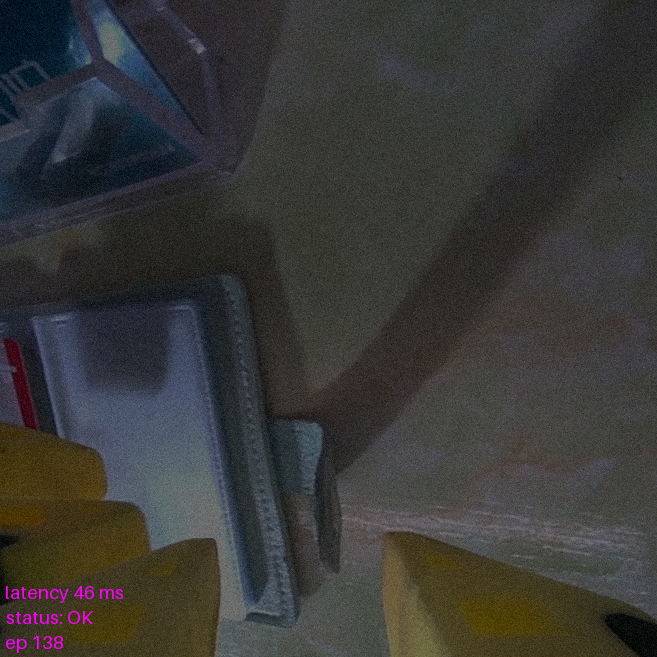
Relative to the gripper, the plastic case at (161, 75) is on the left.
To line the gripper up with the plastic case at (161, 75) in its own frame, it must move 7 cm up.
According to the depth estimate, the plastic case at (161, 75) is 12 cm from the camera.
